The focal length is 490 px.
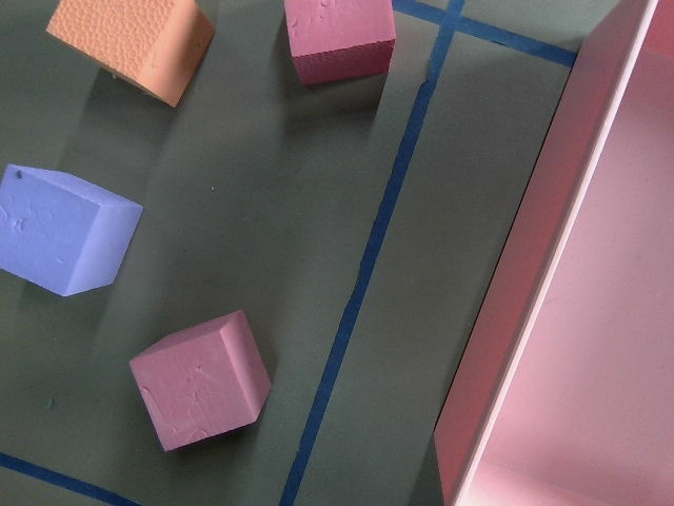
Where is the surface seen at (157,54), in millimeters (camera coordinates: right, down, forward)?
(-104, -114, 281)

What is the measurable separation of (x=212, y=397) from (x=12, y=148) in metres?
0.227

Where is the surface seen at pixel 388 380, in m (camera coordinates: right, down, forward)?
(0.035, 0.090, 0.341)

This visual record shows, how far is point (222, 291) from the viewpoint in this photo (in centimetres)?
34.1

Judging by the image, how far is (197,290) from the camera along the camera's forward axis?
1.121ft

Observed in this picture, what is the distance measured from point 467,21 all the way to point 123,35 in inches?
8.45

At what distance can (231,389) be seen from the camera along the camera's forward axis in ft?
0.945

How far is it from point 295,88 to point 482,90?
126 mm

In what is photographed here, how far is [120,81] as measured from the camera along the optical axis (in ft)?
1.095

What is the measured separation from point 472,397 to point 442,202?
0.128 meters

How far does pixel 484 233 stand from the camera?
1.089 feet

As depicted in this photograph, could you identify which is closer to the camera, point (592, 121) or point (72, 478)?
point (592, 121)

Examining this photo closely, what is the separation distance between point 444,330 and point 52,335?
0.914ft

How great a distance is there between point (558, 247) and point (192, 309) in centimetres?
23.9

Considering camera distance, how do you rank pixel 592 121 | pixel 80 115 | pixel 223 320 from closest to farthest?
pixel 592 121 → pixel 223 320 → pixel 80 115

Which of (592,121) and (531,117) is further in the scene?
(531,117)

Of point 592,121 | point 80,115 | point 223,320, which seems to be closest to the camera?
point 592,121

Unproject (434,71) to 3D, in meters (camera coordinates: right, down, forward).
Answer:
(0.064, -0.121, 0.326)

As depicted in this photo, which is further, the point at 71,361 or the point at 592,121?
the point at 71,361

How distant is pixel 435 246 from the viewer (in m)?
0.334

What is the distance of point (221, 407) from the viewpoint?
28.9 cm

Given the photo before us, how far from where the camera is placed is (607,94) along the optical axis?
0.780 ft

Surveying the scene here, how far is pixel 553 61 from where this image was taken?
1.061ft
